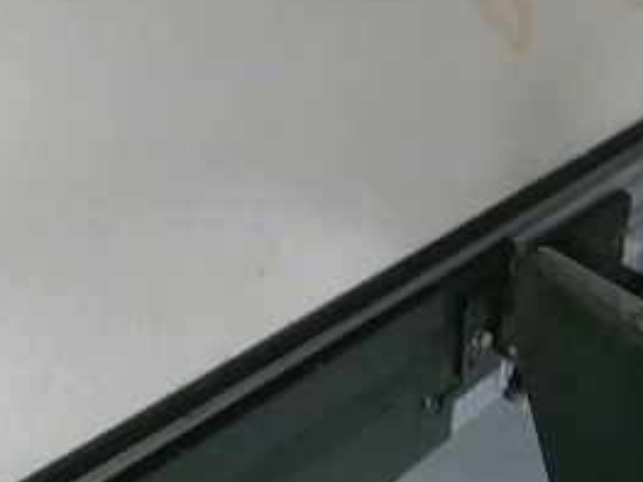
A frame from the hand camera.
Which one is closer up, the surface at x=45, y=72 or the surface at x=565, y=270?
the surface at x=565, y=270
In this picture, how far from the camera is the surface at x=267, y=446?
54 cm
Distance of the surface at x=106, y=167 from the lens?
39 cm
